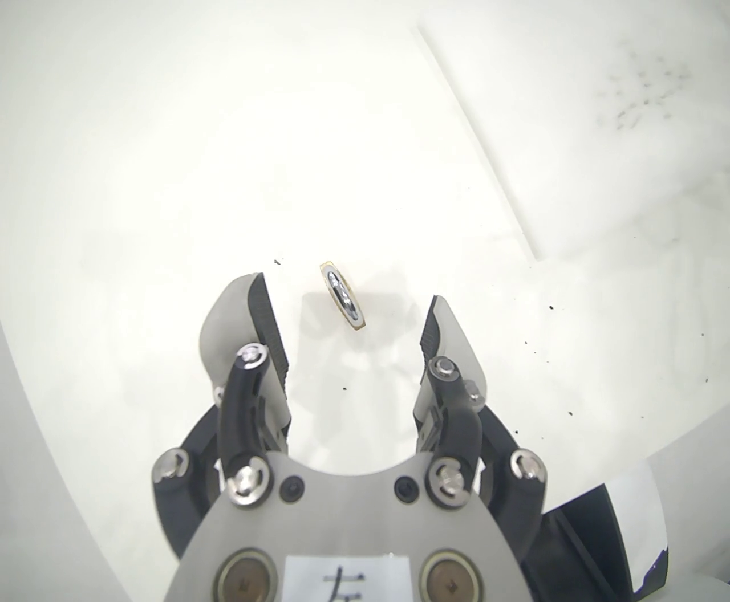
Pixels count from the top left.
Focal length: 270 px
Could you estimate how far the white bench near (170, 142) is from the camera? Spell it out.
Nineteen centimetres
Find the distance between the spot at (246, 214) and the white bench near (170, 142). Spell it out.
Eight centimetres
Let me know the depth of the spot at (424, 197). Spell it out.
Twenty centimetres
